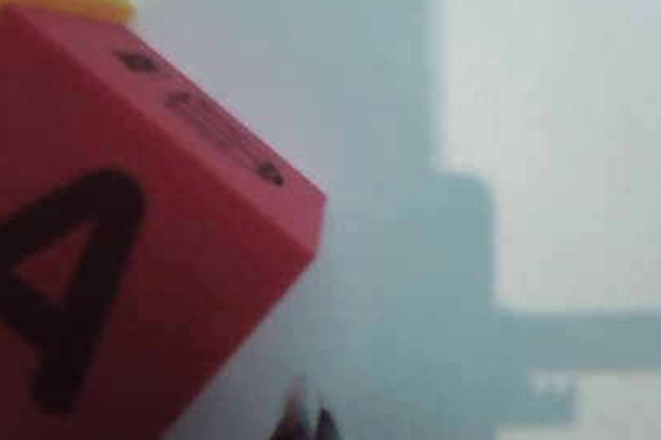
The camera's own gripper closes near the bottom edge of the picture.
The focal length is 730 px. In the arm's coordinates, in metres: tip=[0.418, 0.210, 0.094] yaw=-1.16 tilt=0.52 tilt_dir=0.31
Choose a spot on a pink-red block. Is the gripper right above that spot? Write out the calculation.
Pink-red block: pixel (80, 272)
Where the gripper would land: (324, 316)
Offset right in the image ~ -0.030 m
Offset up in the image ~ 0.019 m
Image right, in the arm's axes = (cos(yaw), sin(yaw)) = (cos(-1.16), sin(-1.16)) = (0.399, -0.917)
Image up, in the arm's axes = (-sin(yaw), cos(yaw)) = (0.917, 0.399)
Move = offset right * image right + offset up * image up = -0.030 * (0.399, -0.917) + 0.019 * (0.917, 0.399) = (0.005, 0.035) m
Goal = tip + move = (0.418, 0.210) + (0.005, 0.035) = (0.423, 0.245) m
Distance to move = sqrt(0.005**2 + 0.035**2) = 0.035 m
Lined up (within 0.02 m)? 0.035 >= 0.02, so no
